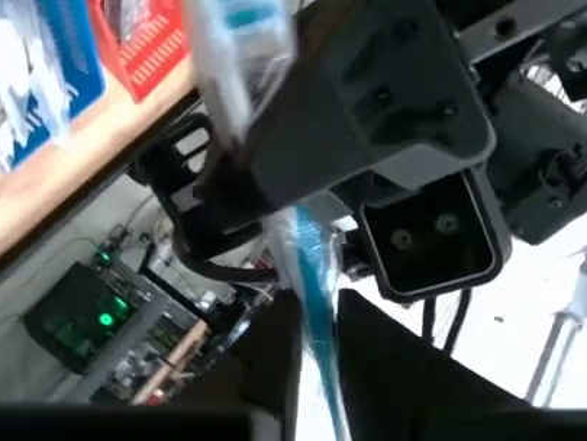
Question: How much extra distance from the camera does the spot at pixel (134, 219) have compared with the spot at pixel (451, 227)?
Answer: 3.04 metres

Question: Work out how far the spot at pixel (63, 377) is from the camera's viewpoint.
Answer: 2.99 metres

Question: farther from camera: the spot at pixel (232, 13) than the spot at pixel (129, 298)? (Y/N)
Answer: N

